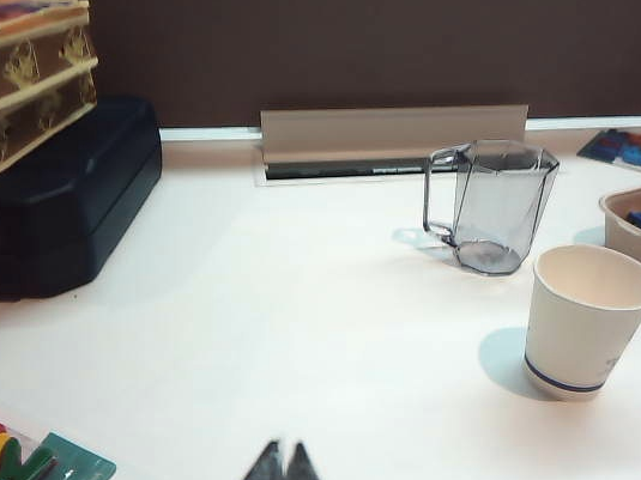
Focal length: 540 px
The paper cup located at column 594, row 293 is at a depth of 37.7 centimetres.
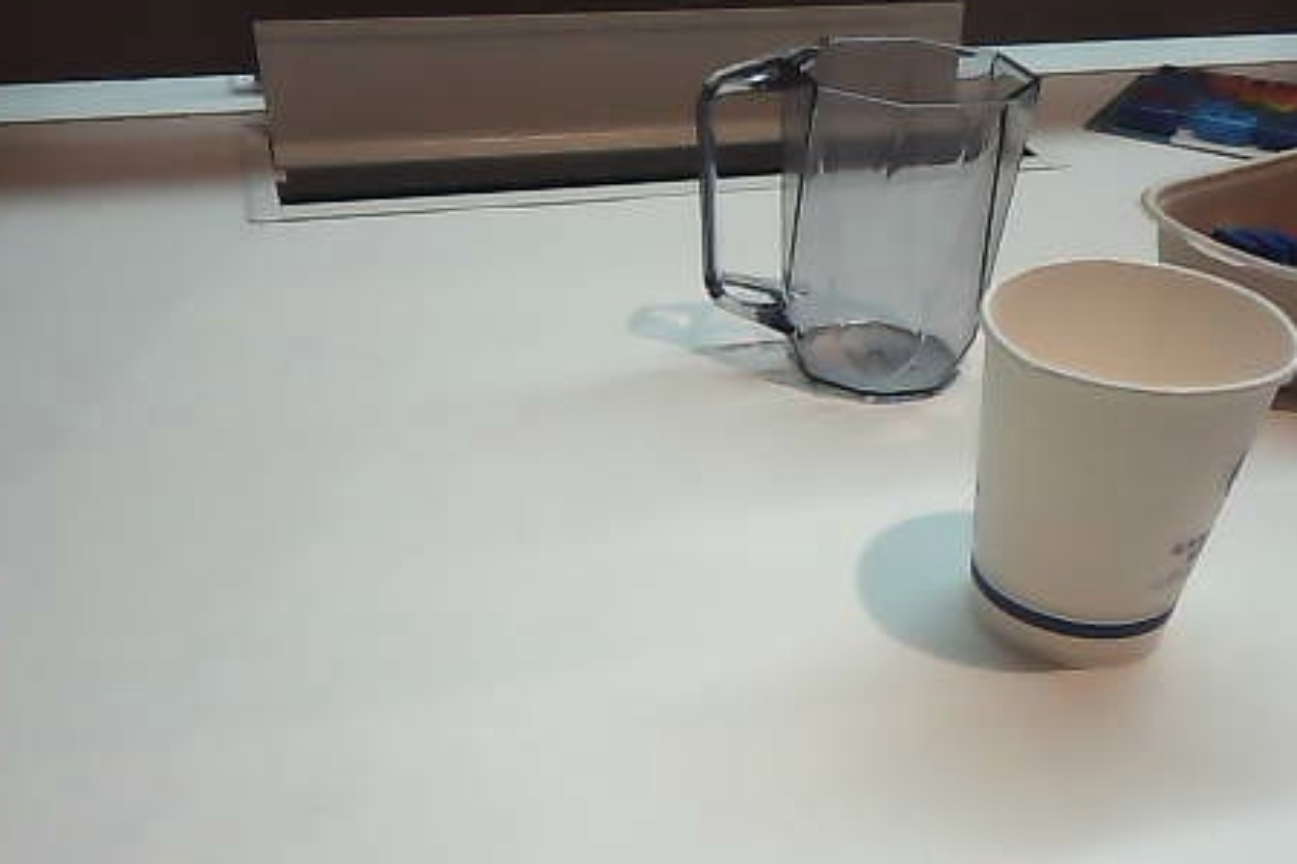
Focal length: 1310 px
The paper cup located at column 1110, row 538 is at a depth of 30.9 centimetres.
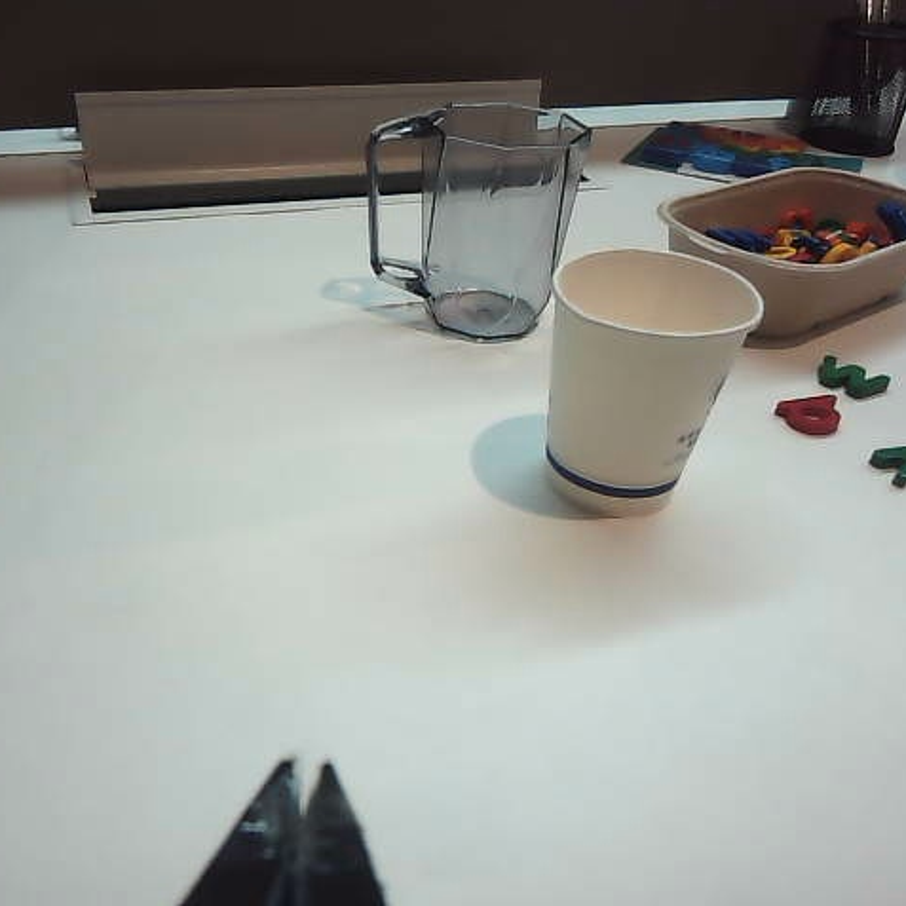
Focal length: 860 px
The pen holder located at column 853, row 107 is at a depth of 76.1 centimetres.
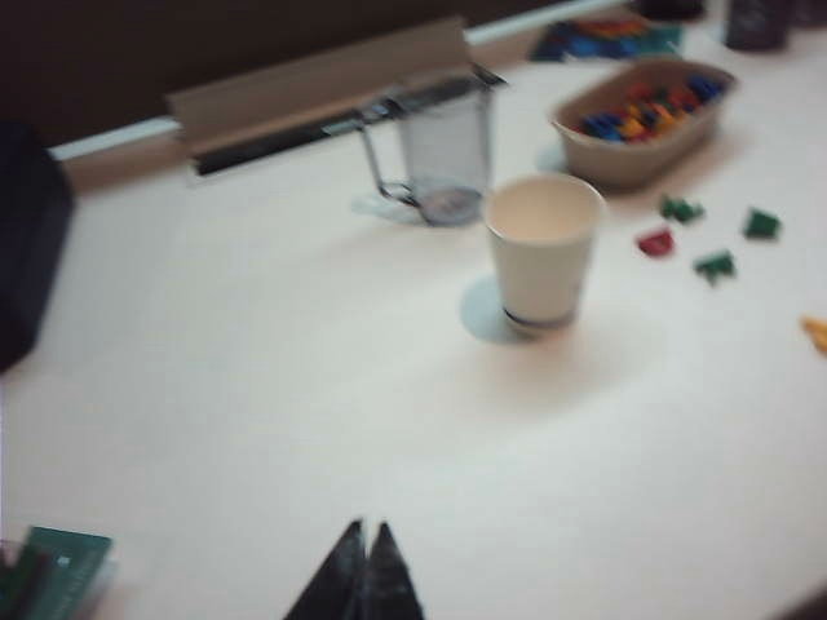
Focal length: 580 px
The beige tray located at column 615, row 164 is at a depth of 48.9 centimetres.
